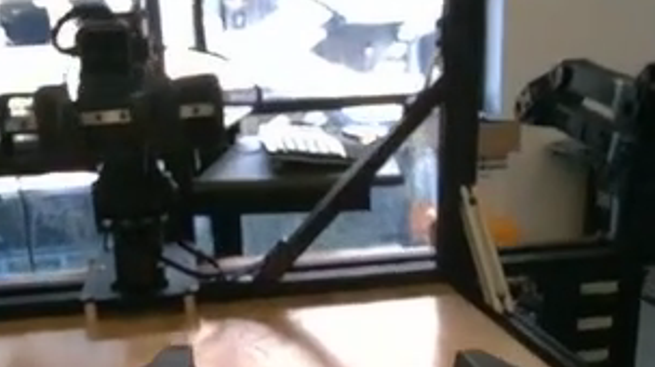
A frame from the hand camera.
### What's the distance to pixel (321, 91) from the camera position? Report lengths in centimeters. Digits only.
363

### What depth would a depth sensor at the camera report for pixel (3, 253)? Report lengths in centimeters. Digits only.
300

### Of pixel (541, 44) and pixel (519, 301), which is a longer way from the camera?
pixel (541, 44)

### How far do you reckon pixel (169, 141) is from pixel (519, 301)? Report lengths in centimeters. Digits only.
50

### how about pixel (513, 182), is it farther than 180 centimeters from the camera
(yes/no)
yes

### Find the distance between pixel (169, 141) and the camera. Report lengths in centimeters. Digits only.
59

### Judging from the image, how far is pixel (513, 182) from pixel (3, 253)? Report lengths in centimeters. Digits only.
265

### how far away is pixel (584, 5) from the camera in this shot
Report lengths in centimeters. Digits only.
374

